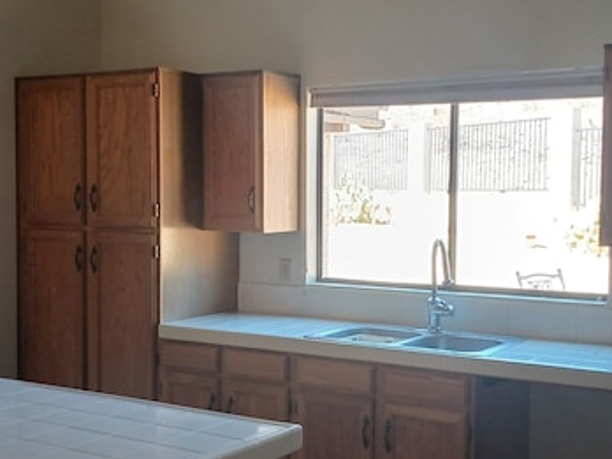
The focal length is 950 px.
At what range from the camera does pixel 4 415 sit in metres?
2.21

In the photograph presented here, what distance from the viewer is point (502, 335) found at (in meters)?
3.97

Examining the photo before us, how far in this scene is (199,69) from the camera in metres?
4.79

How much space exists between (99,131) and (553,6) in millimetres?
2073

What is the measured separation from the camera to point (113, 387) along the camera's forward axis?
14.4ft

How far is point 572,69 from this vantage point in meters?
3.79

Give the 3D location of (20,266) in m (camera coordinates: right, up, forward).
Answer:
(-1.41, -0.18, 4.72)

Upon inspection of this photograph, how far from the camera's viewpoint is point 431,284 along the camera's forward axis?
13.6 ft

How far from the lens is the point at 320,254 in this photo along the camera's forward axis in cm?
460

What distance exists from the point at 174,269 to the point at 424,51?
1.48 m

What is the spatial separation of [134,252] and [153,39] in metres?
1.26

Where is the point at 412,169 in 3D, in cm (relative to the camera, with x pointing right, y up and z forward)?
(48, 27, 429)

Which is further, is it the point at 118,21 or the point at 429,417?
the point at 118,21

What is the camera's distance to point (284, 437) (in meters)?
2.07

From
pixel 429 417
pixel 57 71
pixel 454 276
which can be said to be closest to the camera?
pixel 429 417

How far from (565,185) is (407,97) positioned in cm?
80

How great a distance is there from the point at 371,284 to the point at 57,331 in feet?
5.02

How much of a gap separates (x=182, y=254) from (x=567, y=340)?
5.78 ft

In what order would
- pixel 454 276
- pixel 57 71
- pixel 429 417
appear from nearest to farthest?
pixel 429 417
pixel 454 276
pixel 57 71

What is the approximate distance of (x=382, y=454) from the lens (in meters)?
3.66

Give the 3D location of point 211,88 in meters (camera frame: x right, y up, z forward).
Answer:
(-0.43, 0.64, 4.40)

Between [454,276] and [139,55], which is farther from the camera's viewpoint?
[139,55]
